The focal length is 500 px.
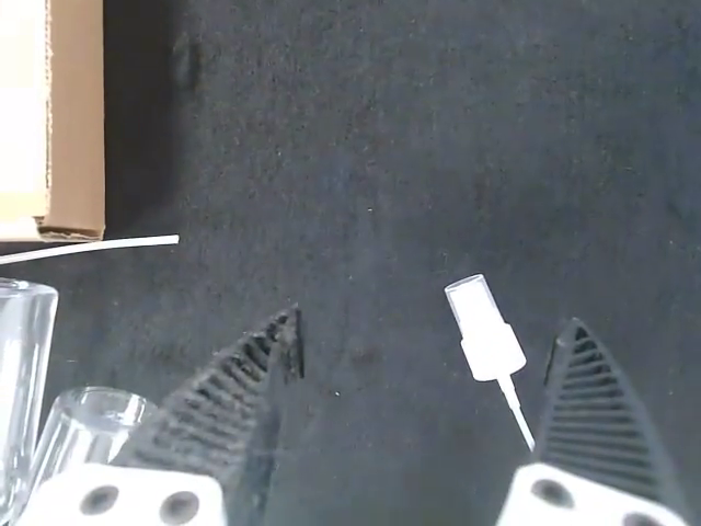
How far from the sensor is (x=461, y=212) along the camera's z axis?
8.70 inches

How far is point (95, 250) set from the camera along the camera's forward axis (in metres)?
0.210

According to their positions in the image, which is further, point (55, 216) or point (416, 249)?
point (416, 249)

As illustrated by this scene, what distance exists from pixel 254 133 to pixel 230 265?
0.058 metres

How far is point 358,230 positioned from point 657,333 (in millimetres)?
146

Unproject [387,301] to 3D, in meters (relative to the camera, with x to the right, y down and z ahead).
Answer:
(0.019, 0.019, 0.220)

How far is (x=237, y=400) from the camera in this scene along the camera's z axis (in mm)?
97

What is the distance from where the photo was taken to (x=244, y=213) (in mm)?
214

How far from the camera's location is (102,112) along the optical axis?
0.686 feet

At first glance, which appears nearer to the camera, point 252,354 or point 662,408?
point 252,354

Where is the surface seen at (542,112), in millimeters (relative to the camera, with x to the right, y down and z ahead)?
(88, -65, 222)

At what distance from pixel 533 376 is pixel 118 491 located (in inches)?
7.60

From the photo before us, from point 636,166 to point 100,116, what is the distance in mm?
235

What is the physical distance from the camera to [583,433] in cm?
8.5

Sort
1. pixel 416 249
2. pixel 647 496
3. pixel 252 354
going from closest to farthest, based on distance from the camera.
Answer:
pixel 647 496 → pixel 252 354 → pixel 416 249

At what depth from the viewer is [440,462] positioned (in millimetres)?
223

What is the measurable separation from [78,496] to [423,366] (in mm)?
166

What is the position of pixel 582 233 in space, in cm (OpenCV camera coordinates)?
(10.7, -1.1, 22.5)

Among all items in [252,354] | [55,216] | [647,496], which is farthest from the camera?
[55,216]

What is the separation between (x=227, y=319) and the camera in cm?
21.4

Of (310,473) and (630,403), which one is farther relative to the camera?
(310,473)

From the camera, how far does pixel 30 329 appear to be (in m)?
0.201

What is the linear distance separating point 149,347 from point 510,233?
0.542ft
